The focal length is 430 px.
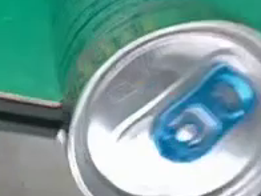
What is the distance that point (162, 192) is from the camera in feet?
0.316

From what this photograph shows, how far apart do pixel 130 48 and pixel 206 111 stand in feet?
0.067

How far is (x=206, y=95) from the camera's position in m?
0.089

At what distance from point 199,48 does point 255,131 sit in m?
0.022

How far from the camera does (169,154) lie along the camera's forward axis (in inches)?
3.58

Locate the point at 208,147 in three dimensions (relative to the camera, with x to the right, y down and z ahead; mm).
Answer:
(16, 10, 92)

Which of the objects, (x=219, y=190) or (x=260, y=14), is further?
(x=260, y=14)

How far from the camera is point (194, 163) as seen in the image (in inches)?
3.77

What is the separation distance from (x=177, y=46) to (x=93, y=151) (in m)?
0.027

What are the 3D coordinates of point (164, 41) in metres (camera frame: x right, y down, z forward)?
(0.007, -0.011, 0.086)

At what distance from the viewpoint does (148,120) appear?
0.090 metres

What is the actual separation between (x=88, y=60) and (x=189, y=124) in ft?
0.081

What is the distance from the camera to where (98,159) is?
0.298 ft

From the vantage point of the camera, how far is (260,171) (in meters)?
0.096

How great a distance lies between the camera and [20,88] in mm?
211

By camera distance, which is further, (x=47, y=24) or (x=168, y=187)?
(x=47, y=24)
